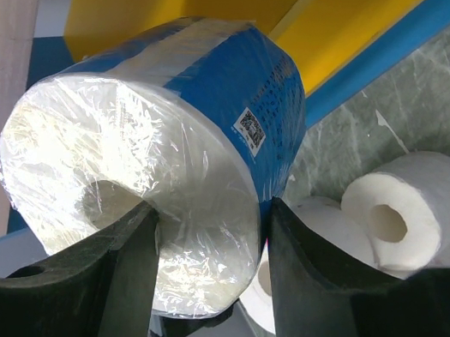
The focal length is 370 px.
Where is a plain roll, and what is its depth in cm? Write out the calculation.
Pixel: (410, 201)
Edge pixels: (386, 164), (442, 247)
Size in the image = √((442 − 386)² + (247 − 164)²) = 100 px
Physical size ≈ 9.2 cm
Depth = focal length × physical size ÷ size in the image = 370 × 9.2 ÷ 100 = 34.0 cm
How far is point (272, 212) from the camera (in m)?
0.126
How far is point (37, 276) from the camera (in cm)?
7.0
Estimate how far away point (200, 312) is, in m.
0.153
